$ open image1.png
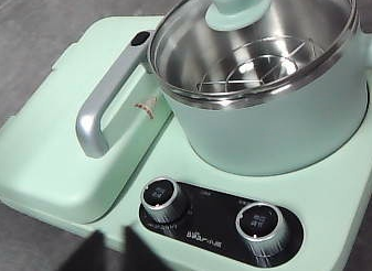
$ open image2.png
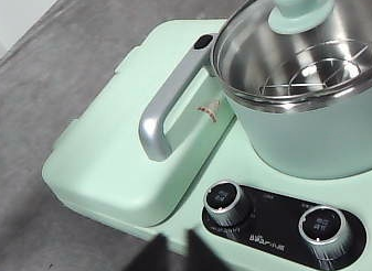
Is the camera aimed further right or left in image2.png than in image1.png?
left
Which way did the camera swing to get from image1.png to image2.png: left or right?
left
